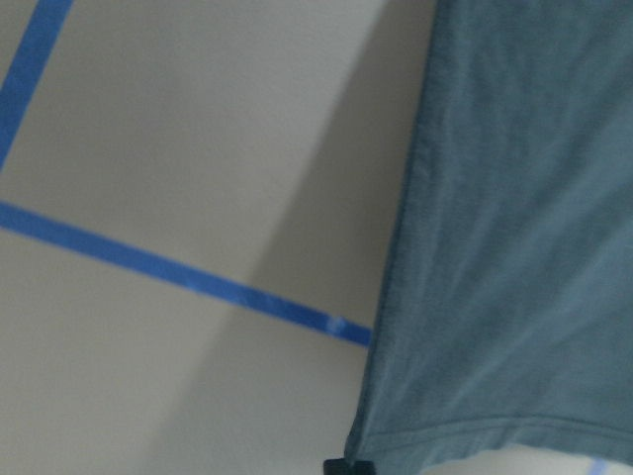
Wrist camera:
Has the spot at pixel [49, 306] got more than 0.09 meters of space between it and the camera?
Yes.
